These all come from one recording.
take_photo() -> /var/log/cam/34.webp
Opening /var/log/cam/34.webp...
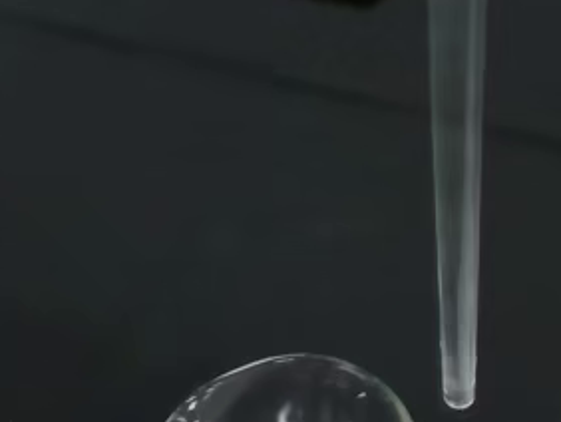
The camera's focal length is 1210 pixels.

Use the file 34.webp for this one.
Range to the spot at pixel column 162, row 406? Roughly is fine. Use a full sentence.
Judging by eye, the spot at pixel column 162, row 406 is 479 millimeters from the camera.
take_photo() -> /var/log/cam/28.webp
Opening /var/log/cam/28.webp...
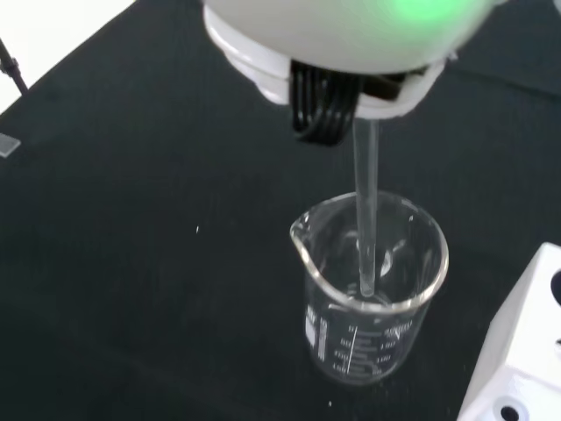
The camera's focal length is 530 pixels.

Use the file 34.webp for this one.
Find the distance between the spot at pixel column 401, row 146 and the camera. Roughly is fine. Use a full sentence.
The spot at pixel column 401, row 146 appears at a camera distance of 592 millimeters.
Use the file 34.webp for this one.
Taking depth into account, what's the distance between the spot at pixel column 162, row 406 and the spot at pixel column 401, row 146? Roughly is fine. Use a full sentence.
The direct distance between the spot at pixel column 162, row 406 and the spot at pixel column 401, row 146 works out to 189 millimeters.
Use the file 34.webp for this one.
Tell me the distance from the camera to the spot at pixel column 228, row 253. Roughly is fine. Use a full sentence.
The photo places the spot at pixel column 228, row 253 at a depth of 539 millimeters.
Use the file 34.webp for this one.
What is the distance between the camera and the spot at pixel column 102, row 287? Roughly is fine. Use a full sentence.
Looking through the camera, the spot at pixel column 102, row 287 is about 524 millimeters away.
